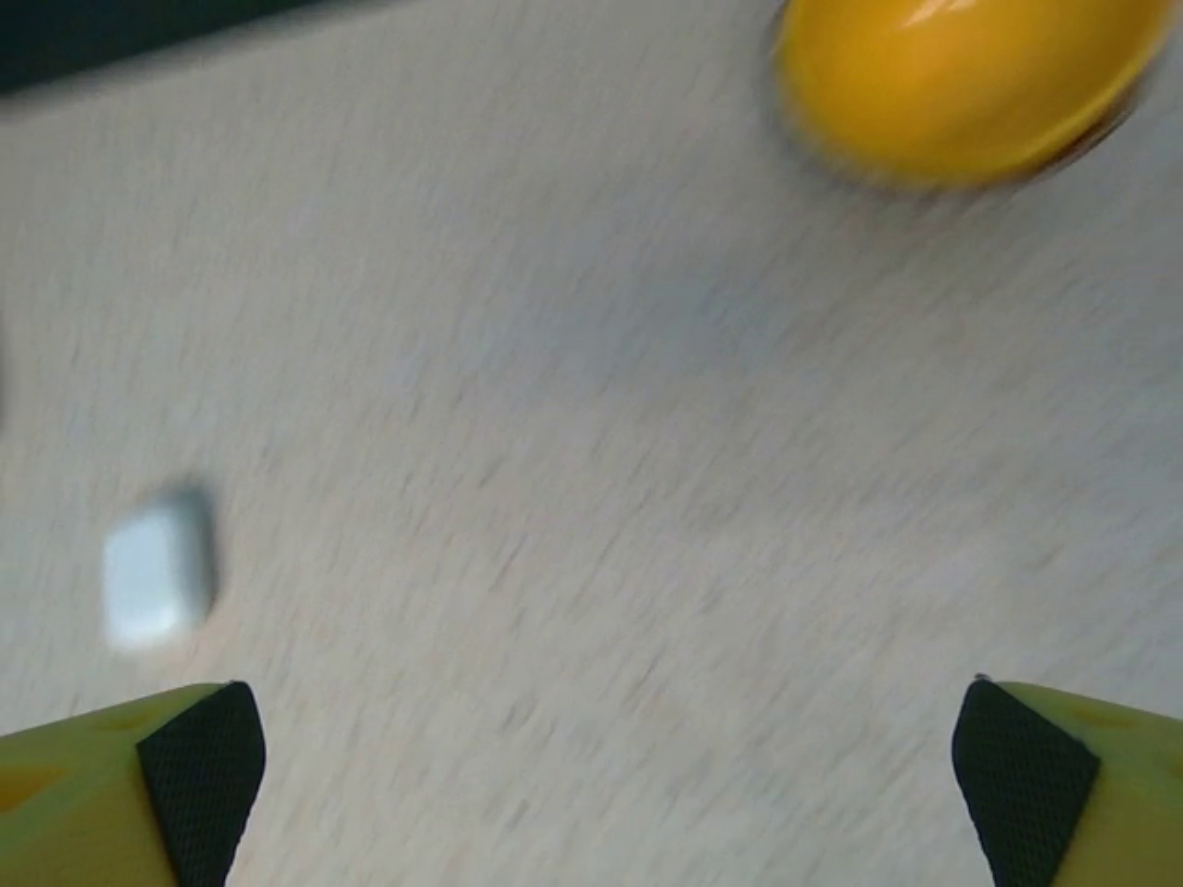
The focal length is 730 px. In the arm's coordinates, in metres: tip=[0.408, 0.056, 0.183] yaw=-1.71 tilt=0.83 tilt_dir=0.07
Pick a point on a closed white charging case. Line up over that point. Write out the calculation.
Closed white charging case: pixel (159, 564)
Where the gripper would land: (711, 713)
Gap right in the picture ≈ -0.220 m
Gap up in the picture ≈ 0.058 m
Picture right, in the arm's axes = (cos(yaw), sin(yaw)) = (cos(-1.71), sin(-1.71)) = (-0.139, -0.990)
Picture up, in the arm's axes = (-sin(yaw), cos(yaw)) = (0.990, -0.139)
Move = gap right × picture right + gap up × picture up = -0.220 × (-0.139, -0.990) + 0.058 × (0.990, -0.139) = (0.088, 0.210) m
New position = tip + move = (0.408, 0.056) + (0.088, 0.210) = (0.496, 0.266) m
Distance to move = √(0.088² + 0.210²) = 0.228 m
Already lined up (within 0.02 m)? 0.228 ≥ 0.02, so no
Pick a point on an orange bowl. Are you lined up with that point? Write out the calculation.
Orange bowl: pixel (962, 76)
Where the gripper would land: (711, 713)
Gap right in the picture ≈ 0.102 m
Gap up in the picture ≈ 0.206 m
Picture right, in the arm's axes = (cos(yaw), sin(yaw)) = (cos(-1.71), sin(-1.71)) = (-0.139, -0.990)
Picture up, in the arm's axes = (-sin(yaw), cos(yaw)) = (0.990, -0.139)
Move = gap right × picture right + gap up × picture up = 0.102 × (-0.139, -0.990) + 0.206 × (0.990, -0.139) = (0.190, -0.130) m
New position = tip + move = (0.408, 0.056) + (0.190, -0.130) = (0.598, -0.074) m
Distance to move = √(0.190² + (-0.130)²) = 0.230 m
Lined up (within 0.02 m)? 0.230 ≥ 0.02, so no
